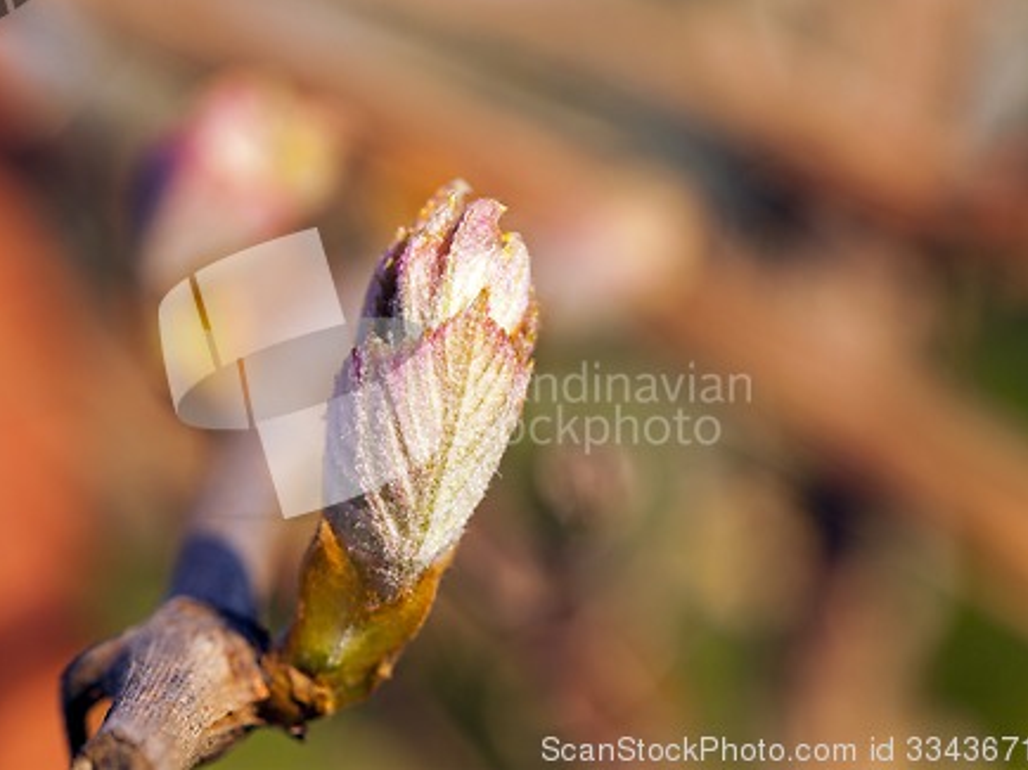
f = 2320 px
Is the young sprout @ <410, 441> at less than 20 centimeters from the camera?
Yes
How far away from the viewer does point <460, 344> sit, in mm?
93 millimeters
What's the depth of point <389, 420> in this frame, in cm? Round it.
9 centimeters
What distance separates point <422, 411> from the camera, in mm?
94 millimeters
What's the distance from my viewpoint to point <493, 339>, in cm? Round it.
9 centimeters
